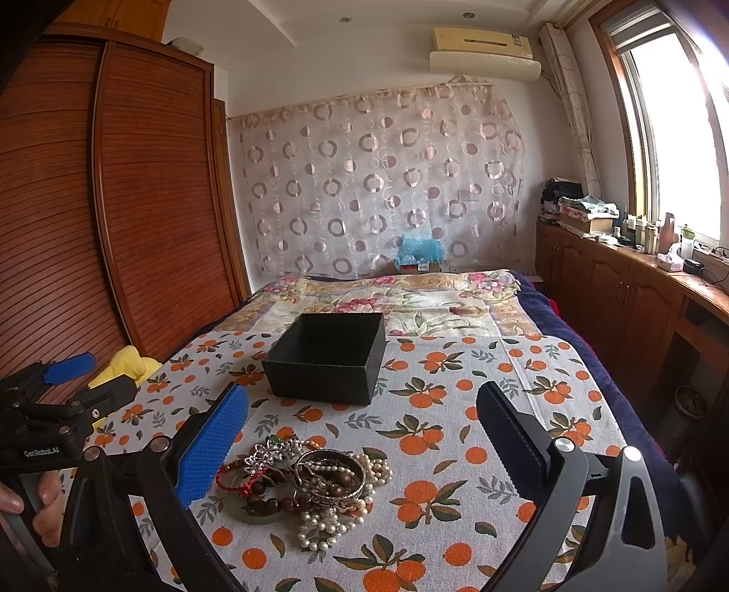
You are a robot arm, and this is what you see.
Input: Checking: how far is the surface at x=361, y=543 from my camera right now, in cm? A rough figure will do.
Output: 16
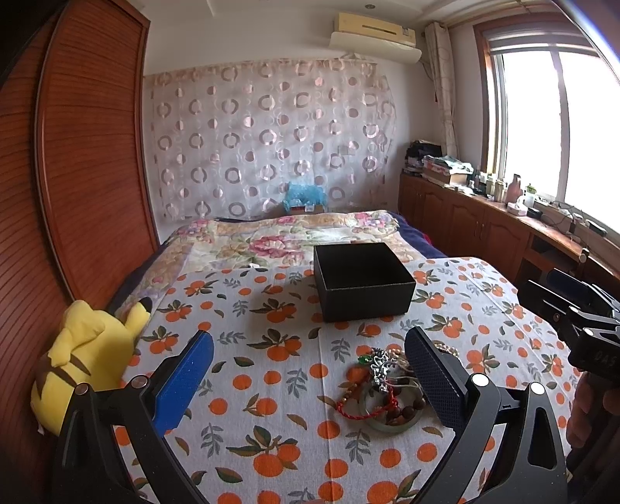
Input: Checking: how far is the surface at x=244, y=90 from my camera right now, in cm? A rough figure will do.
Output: 160
